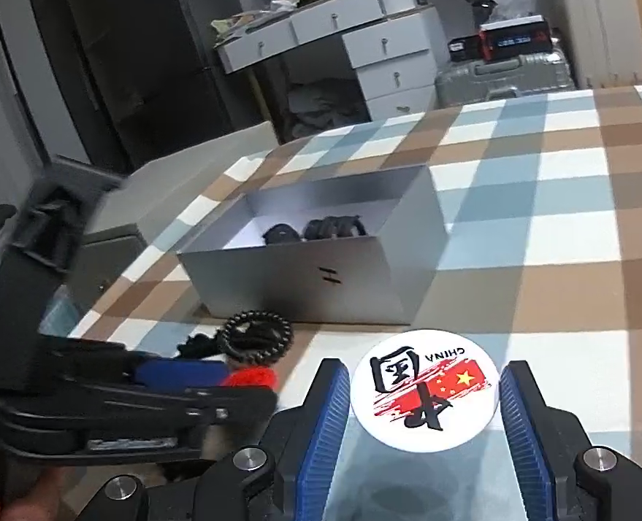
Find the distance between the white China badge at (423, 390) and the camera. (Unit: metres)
0.118

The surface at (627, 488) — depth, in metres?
0.056

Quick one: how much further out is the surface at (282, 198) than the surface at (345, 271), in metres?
0.123

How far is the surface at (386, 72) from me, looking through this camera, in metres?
1.726

